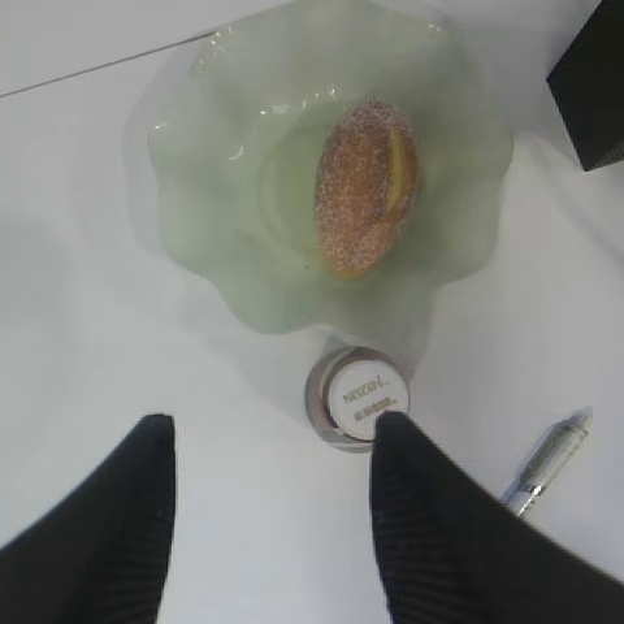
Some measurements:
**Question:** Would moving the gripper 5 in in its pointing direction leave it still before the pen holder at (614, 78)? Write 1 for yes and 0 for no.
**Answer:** 1

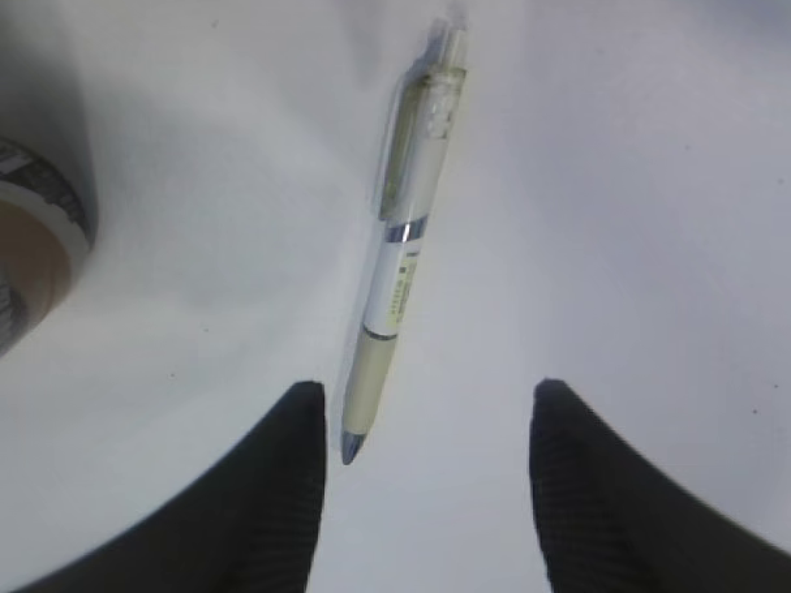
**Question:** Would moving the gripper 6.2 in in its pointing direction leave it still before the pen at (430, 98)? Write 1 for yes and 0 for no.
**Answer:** 0

